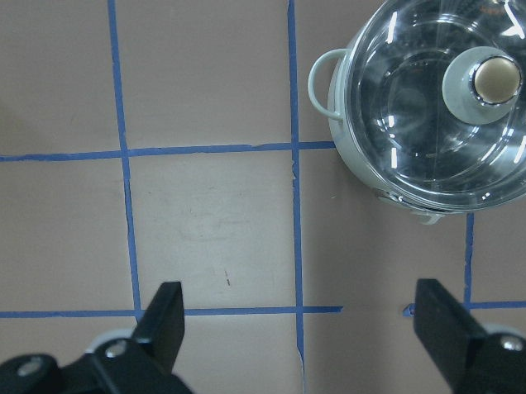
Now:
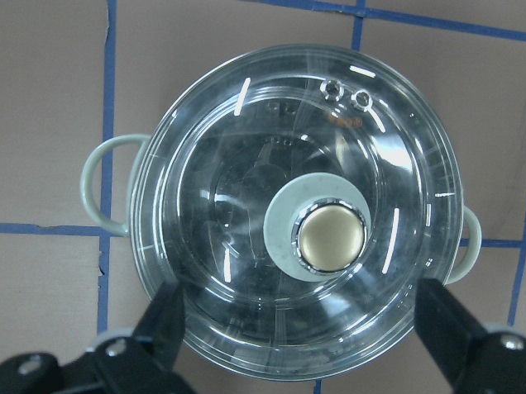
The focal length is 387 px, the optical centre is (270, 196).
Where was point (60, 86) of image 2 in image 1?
[260, 44]
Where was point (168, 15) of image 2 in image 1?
out of view
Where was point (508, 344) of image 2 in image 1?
on the gripper
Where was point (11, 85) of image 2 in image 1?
[228, 48]
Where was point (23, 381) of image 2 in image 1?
on the gripper
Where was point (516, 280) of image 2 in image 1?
out of view
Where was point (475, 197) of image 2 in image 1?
out of view
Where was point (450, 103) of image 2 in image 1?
out of view
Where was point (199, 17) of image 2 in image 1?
out of view
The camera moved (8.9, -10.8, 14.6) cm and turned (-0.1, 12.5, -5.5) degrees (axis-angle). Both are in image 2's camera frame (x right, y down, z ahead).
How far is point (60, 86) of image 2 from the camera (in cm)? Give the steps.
Match in image 1: (260, 44)
Lens distortion: small
Without the rotation = (260, 44) rotated by (0.1, -12.5, 5.5) degrees = (189, 35)
Disparity in x = 189 - 60 = 129 px
Pixels from centre = 189 - 270 = -81 px
Depth = (focal length * move right - pixels from centre * move ahead) / disparity = (387 * 8.9 - (-81) * 14.6) / 129 = (3444.3 - (-1182.6)) / 129 = 4626.9 / 129 = 35.9 cm
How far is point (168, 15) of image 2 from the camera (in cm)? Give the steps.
Match in image 1: out of view, so can't triangulate
Depth ~ 36.5 cm
